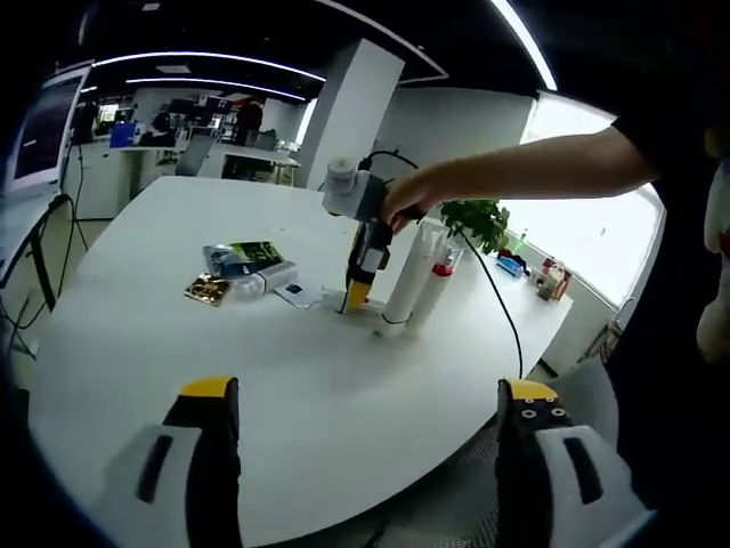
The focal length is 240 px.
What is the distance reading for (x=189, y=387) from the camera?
0.075m

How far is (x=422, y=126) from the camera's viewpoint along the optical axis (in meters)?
3.030

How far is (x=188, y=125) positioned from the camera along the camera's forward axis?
10.445ft

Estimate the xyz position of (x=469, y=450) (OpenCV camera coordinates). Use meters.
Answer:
(0.136, 0.241, 0.242)

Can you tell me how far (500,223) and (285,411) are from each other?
3.565 feet

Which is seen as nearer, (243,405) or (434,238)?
(243,405)

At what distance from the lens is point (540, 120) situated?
5.820ft

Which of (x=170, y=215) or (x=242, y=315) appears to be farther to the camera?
(x=170, y=215)

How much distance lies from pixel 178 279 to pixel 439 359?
1.462 ft

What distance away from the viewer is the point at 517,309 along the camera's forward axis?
27.43 inches

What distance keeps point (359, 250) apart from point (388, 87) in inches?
127.04

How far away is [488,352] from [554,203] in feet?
7.603

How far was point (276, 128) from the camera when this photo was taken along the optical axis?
201.71 inches

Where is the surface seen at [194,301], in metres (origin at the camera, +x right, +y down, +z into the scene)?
(-0.251, 0.041, 0.278)

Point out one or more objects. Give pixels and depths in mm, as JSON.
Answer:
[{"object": "desk", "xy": [171, 341], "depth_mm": 207}, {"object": "gold sachet", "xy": [207, 289], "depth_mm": 309}, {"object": "green pouch", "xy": [242, 257], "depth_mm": 414}]

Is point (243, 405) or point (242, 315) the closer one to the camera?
point (243, 405)

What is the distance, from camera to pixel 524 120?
6.283 ft

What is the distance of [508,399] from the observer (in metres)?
0.084
